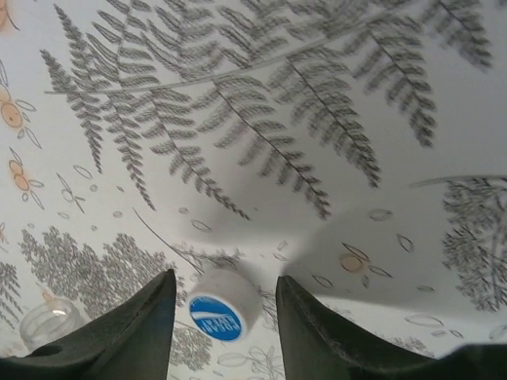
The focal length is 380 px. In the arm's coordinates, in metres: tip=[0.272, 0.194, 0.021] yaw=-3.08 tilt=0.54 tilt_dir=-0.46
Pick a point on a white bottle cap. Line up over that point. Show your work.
White bottle cap: at (224, 304)
Going straight down, the gripper lands at: (237, 266)
Gap right in the picture ≈ 0.001 m
Gap up in the picture ≈ -0.009 m
Picture right, in the arm's axes = (cos(yaw), sin(yaw)) = (cos(-3.08), sin(-3.08)) = (-0.998, -0.062)
Picture up, in the arm's axes = (-sin(yaw), cos(yaw)) = (0.062, -0.998)
Move = gap right × picture right + gap up × picture up = 0.001 × (-0.998, -0.062) + (-0.009) × (0.062, -0.998) = (-0.002, 0.009) m
Target = tip + move = (0.272, 0.194) + (-0.002, 0.009) = (0.270, 0.203) m
Distance to move = √((-0.002)² + 0.009²) = 0.009 m
Lined up to begin with (within 0.02 m)? 0.009 < 0.02, so yes
